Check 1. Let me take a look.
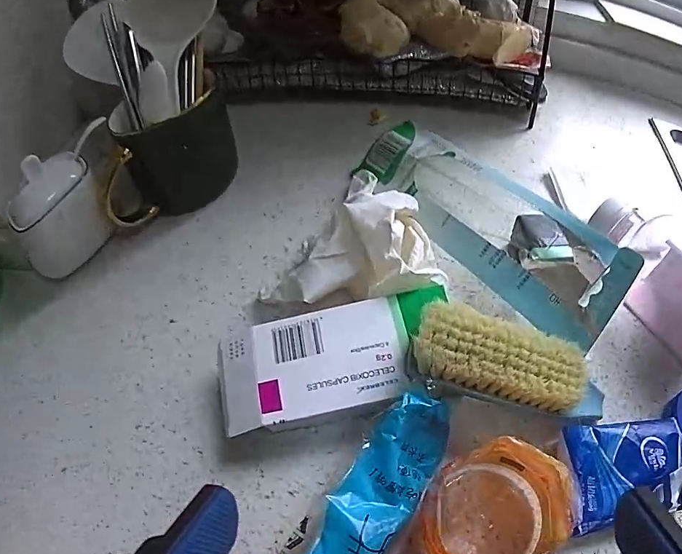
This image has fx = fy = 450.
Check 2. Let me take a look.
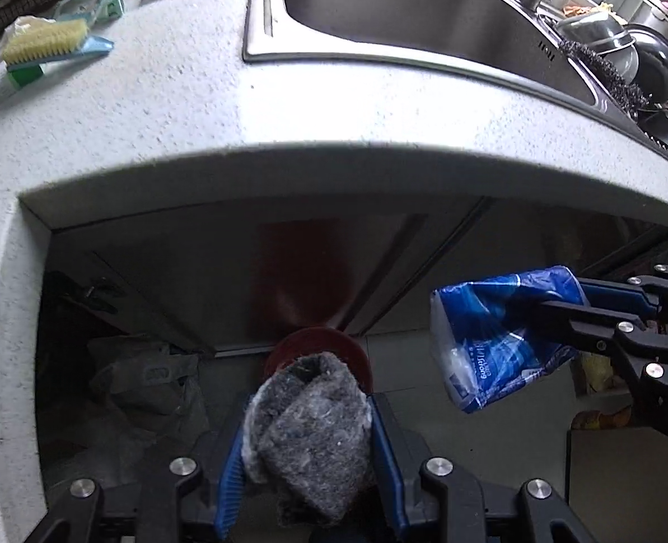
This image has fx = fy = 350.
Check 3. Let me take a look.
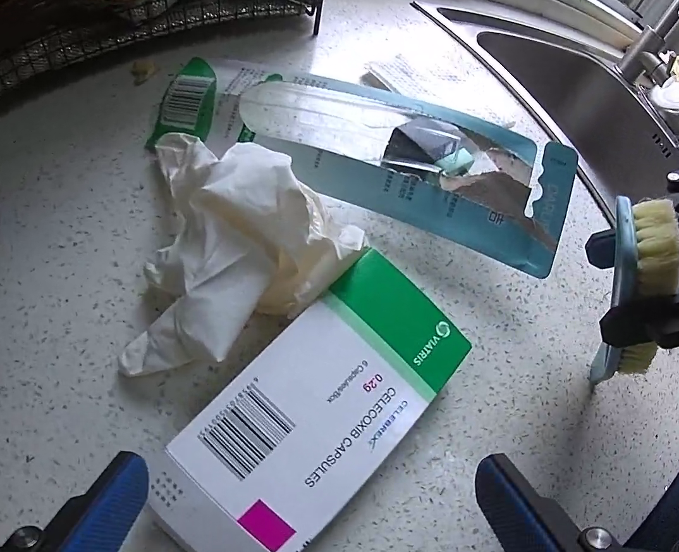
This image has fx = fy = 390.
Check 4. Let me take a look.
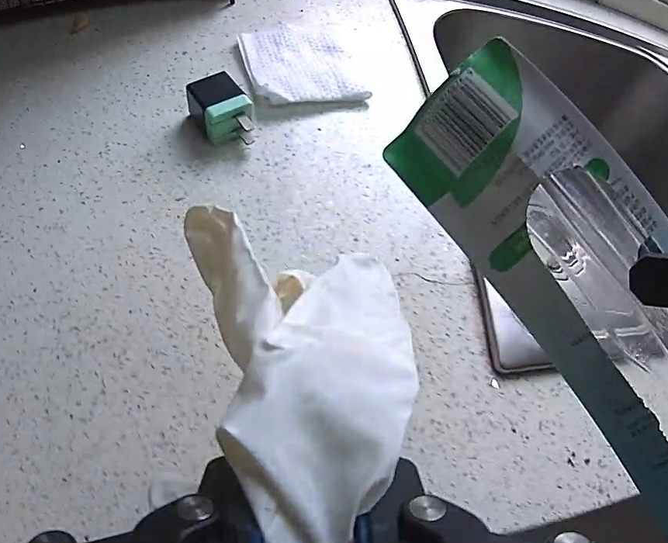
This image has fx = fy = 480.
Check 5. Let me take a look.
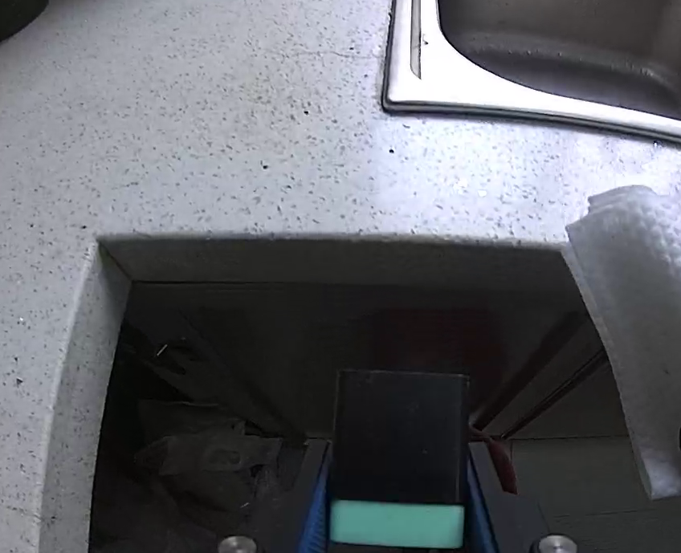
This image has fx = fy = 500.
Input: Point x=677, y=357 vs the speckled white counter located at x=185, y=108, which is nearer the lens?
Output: point x=677, y=357
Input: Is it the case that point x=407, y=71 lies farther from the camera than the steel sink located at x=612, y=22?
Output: Nope
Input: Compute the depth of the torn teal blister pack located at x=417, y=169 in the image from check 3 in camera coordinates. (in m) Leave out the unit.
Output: 0.205
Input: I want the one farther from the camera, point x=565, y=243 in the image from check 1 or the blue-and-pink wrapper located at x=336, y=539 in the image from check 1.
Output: point x=565, y=243 in the image from check 1
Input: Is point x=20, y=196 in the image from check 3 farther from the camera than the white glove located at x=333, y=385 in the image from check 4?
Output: Yep
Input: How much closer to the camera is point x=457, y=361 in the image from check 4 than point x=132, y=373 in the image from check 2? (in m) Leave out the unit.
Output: 0.327
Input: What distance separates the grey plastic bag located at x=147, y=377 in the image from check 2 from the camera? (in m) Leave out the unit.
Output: 0.618
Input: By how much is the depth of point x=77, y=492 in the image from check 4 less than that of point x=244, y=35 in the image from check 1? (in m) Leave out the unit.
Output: 0.200
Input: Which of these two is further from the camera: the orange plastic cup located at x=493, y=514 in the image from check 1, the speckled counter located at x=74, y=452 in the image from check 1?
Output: speckled counter
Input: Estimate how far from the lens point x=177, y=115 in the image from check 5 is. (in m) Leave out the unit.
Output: 0.288
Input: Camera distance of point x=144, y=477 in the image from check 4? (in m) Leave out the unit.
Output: 0.203
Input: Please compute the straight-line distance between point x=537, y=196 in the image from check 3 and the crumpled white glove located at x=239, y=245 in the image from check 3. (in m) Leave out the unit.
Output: 0.161
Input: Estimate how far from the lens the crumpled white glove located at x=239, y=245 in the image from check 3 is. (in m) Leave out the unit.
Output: 0.149
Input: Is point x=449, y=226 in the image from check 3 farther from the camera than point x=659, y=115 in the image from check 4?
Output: Nope
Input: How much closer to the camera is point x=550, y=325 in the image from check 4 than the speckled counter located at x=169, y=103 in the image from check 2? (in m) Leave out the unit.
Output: 0.023
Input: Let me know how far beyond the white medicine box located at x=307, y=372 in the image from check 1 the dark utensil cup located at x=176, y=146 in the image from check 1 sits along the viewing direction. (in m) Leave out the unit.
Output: 0.075
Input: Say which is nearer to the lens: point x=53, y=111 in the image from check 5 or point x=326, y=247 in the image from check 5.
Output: point x=326, y=247 in the image from check 5
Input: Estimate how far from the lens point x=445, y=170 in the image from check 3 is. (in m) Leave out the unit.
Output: 0.206
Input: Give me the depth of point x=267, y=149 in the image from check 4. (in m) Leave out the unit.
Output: 0.297
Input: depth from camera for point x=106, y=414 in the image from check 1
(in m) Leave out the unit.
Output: 0.279
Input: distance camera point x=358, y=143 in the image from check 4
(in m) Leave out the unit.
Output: 0.310
